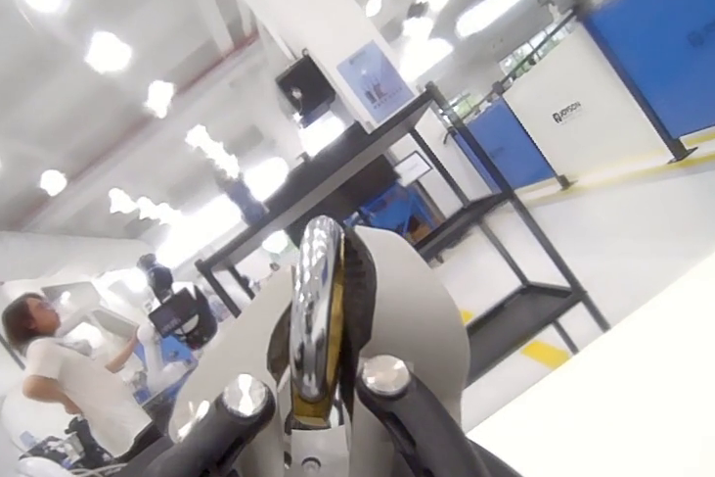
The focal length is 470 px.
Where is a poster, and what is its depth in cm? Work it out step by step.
Location: (378, 74)
Opposite edges: (356, 96), (395, 69)
Span in pixels = sqrt((395 - 356)^2 + (96 - 69)^2) = 47 px
Actual span ≈ 29.2 cm
Distance from the camera = focal length * actual span / span in pixels = 470 * 29.2 / 47 = 292.0 cm
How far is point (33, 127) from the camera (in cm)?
387.5
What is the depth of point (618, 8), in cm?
246.1
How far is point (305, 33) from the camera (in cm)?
272.0
